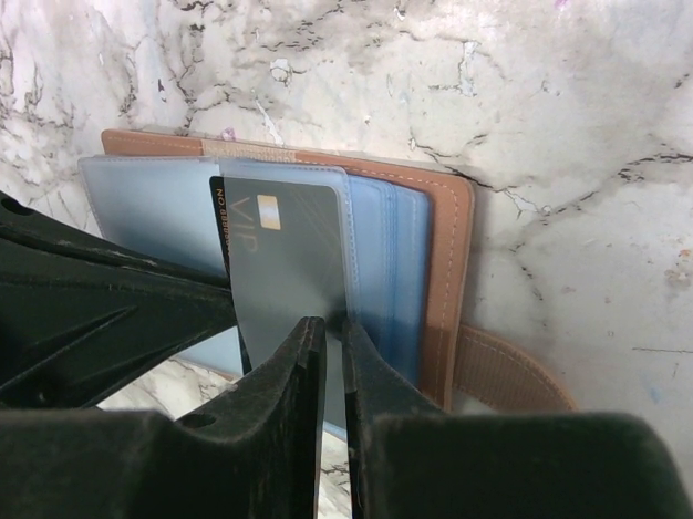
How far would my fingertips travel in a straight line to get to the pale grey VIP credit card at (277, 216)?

About 0.042 metres.

